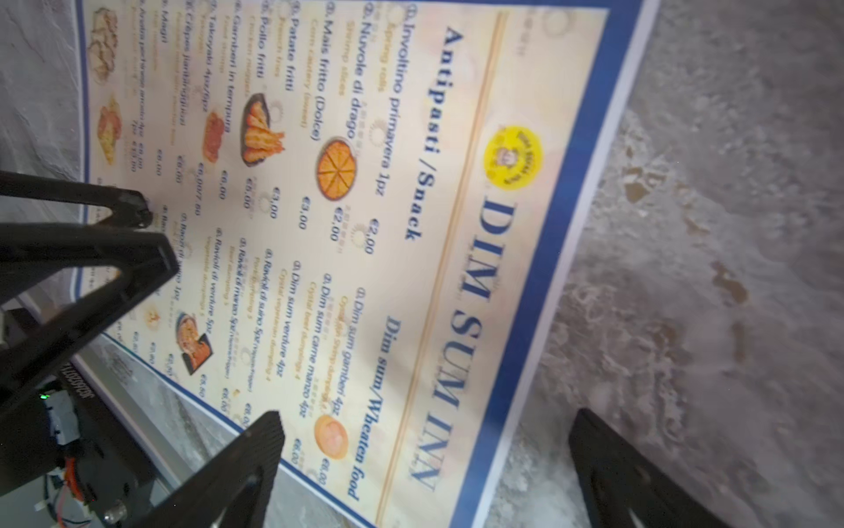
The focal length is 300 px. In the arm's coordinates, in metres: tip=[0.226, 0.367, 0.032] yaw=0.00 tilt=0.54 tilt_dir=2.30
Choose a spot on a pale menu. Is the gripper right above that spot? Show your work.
Pale menu: at (361, 155)
Where the gripper would land: (444, 395)
Error right in the picture ≈ -0.035 m
Error up in the picture ≈ 0.087 m
Picture right, in the arm's axes = (cos(yaw), sin(yaw)) = (cos(0.00), sin(0.00)) = (1.000, 0.000)
Picture up, in the arm's axes = (-sin(yaw), cos(yaw)) = (0.000, 1.000)
Move = error right * picture right + error up * picture up = -0.035 * (1.000, 0.000) + 0.087 * (0.000, 1.000) = (-0.035, 0.087) m
Target = tip + move = (0.226, 0.367) + (-0.035, 0.087) = (0.191, 0.454) m
Length of the move = sqrt((-0.035)^2 + 0.087^2) = 0.094 m
Lined up (within 0.02 m)? 0.094 >= 0.02, so no
